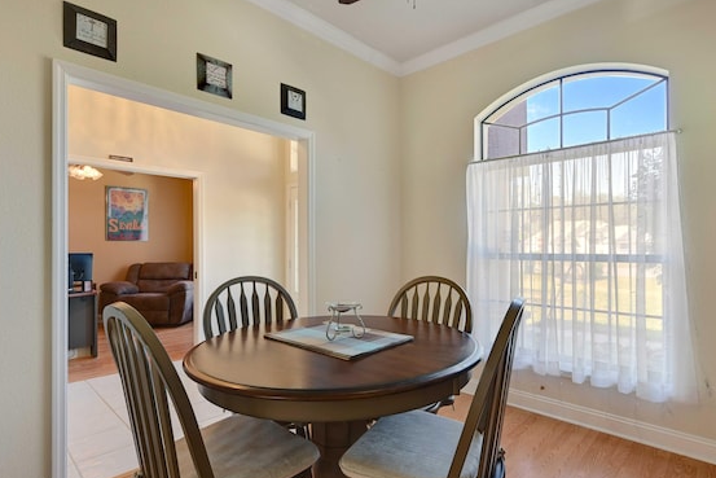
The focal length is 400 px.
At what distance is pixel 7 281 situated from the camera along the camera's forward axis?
1761 mm

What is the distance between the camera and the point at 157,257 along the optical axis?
7020 mm

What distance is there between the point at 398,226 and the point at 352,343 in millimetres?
2183

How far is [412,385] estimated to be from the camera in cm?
111

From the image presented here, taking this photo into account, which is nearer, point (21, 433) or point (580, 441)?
point (21, 433)

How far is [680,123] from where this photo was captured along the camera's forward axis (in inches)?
84.1

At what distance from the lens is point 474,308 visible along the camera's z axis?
2.96 meters

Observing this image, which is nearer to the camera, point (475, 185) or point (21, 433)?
point (21, 433)

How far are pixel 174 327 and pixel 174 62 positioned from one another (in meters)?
4.66

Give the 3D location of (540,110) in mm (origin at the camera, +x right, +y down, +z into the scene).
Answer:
(1329, -930, 2834)

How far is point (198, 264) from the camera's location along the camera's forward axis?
4.56m

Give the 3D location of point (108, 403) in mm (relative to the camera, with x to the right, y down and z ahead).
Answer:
(-1879, 1242, 3052)

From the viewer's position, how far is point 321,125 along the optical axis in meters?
3.02

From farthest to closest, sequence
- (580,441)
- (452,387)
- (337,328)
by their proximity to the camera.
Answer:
(580,441), (337,328), (452,387)

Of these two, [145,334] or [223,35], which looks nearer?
[145,334]

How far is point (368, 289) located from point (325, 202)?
0.84m

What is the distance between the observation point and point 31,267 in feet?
5.96

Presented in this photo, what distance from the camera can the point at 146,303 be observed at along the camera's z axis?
5.80m

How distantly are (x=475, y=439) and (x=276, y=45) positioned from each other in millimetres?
2628

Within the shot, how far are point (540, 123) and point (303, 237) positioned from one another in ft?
6.28

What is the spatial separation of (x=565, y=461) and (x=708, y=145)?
187 cm

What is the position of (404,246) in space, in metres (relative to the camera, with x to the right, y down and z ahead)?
(0.43, 0.07, 3.58)

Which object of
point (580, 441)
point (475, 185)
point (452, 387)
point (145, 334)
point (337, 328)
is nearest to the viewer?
point (145, 334)
